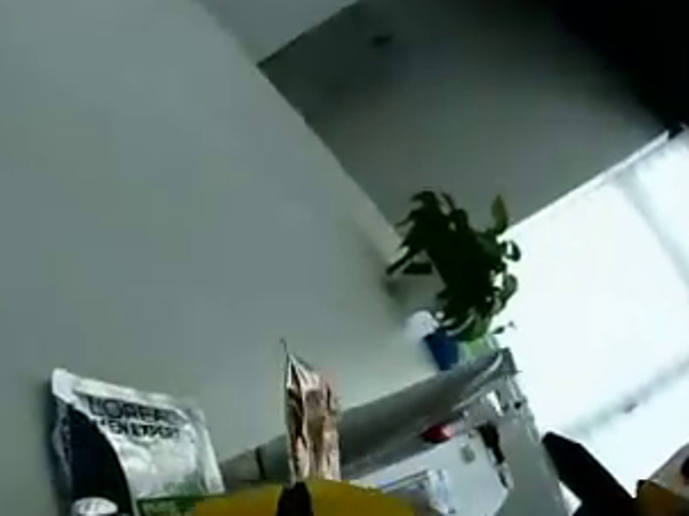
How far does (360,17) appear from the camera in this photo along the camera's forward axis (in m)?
3.647

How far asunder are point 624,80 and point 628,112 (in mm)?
264

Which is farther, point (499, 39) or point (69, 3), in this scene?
point (499, 39)

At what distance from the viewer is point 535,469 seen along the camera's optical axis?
7.067 ft

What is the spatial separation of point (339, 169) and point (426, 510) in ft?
4.526

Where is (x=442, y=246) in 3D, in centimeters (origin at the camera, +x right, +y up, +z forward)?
(23.6, 2.7, 114.1)

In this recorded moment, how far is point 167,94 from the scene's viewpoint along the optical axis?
51.8 cm

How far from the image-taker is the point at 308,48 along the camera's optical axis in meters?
3.713

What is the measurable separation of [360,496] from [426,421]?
0.502 ft

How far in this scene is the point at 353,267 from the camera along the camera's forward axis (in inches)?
37.13

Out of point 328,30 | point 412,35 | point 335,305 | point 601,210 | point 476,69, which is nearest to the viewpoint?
point 335,305

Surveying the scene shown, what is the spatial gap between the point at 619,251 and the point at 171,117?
261.9 cm

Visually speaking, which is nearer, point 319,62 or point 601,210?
point 601,210

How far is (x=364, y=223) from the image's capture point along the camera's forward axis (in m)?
1.426

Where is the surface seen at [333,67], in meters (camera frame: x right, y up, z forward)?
(-0.059, 1.494, 3.569)

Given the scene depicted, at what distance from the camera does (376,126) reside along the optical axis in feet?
10.664

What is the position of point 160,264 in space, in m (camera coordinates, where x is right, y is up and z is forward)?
(-0.135, -0.005, 0.336)

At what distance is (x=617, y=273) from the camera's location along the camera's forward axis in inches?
94.10

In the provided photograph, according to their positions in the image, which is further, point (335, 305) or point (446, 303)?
point (446, 303)

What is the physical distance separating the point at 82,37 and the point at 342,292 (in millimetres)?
528

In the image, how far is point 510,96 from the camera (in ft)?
9.739

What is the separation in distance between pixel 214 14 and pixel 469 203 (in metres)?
1.955

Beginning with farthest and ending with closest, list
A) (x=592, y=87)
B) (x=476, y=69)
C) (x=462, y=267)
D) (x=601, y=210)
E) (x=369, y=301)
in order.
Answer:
(x=476, y=69) > (x=592, y=87) > (x=601, y=210) > (x=462, y=267) > (x=369, y=301)
